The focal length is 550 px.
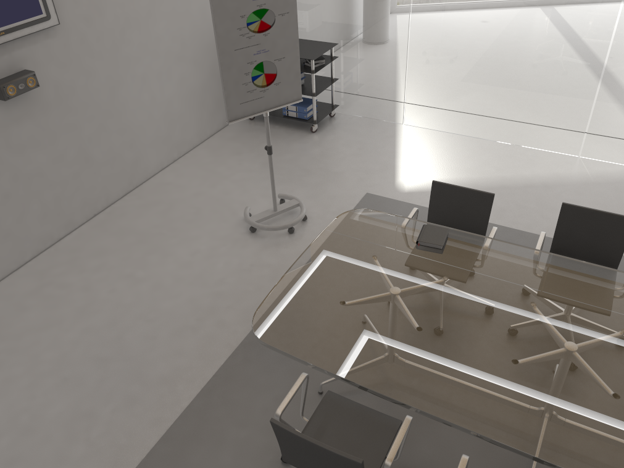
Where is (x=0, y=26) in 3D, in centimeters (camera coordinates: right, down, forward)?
(-215, -143, 378)

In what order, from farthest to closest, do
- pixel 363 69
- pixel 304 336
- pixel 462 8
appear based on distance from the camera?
pixel 363 69, pixel 462 8, pixel 304 336

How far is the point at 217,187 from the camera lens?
5343mm

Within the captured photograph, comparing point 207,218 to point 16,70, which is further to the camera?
point 207,218

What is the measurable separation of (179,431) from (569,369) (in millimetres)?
2119

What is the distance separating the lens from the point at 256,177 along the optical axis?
5.47m

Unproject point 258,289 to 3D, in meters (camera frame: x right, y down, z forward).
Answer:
(-0.40, 0.42, 4.13)

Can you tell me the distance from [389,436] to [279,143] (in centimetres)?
402

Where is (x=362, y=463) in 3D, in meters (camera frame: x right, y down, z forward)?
(0.20, 0.89, 2.12)

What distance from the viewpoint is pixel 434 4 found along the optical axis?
17.7 ft

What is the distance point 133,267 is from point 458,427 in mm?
2989

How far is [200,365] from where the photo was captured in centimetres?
356

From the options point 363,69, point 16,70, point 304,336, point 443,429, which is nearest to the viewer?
point 304,336

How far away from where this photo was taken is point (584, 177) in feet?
17.1

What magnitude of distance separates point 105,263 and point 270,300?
209 centimetres

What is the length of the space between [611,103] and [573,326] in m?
3.27

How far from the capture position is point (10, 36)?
12.7 ft

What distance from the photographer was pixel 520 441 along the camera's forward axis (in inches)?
88.1

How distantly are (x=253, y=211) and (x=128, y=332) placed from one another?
64.7 inches

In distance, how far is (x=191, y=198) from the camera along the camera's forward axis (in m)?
5.20

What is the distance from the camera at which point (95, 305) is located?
406cm

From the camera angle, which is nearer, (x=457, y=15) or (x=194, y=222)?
(x=194, y=222)

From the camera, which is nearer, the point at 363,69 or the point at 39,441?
the point at 39,441
